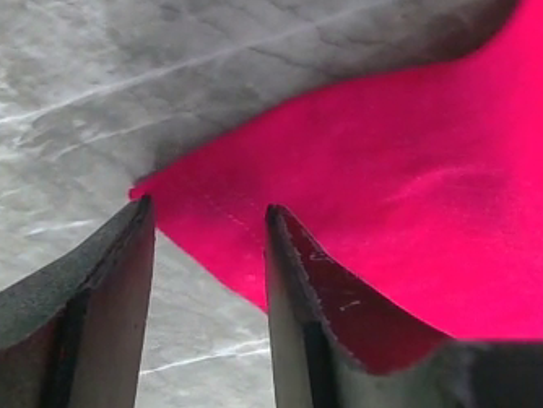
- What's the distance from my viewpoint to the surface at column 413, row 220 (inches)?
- 6.5 in.
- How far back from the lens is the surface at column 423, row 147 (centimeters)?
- 14.8 cm.
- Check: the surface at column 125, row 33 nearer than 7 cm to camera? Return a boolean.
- False
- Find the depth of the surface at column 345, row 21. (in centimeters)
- 12.8 cm.
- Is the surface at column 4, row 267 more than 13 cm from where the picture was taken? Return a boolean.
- True
